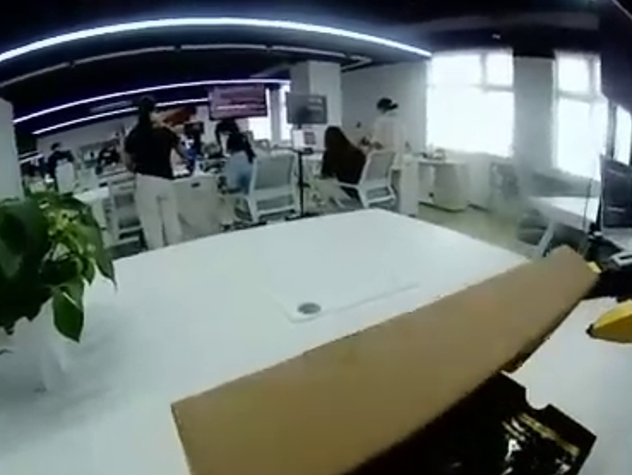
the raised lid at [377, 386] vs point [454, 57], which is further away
Point [454, 57]
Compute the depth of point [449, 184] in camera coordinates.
459 cm
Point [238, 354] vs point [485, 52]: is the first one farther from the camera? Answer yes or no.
No
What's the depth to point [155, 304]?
66 cm
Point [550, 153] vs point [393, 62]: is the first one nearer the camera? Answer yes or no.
Yes
